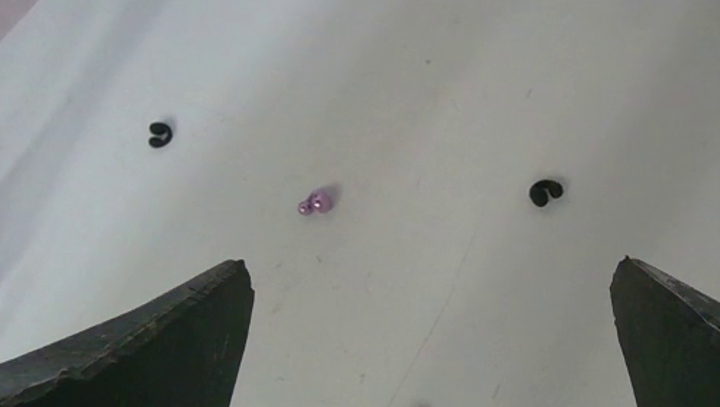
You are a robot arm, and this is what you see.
Point (44, 257) is at a depth of 65.2 cm.
The camera is separated from point (63, 236) by 65.3 cm.
The scene depth at point (438, 291) is 49.7 cm.
Taking depth into account, point (44, 257) and point (63, 236) are 2.6 cm apart.
